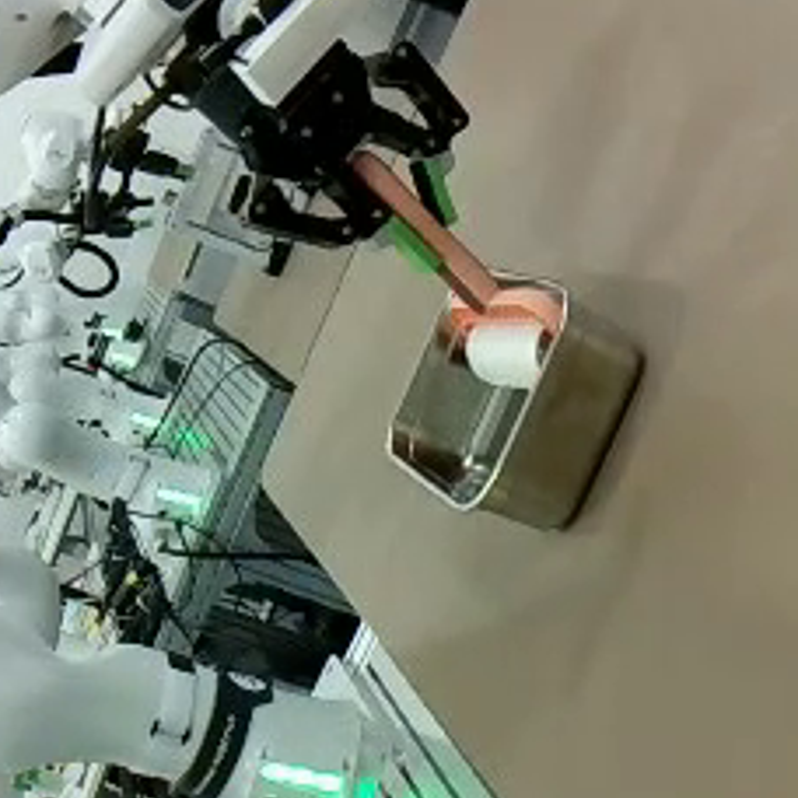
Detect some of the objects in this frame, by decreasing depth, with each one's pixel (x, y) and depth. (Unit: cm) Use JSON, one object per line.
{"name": "white cylinder", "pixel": [502, 355], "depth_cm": 67.4}
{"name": "rectangular metal container", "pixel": [533, 456], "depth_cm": 62.0}

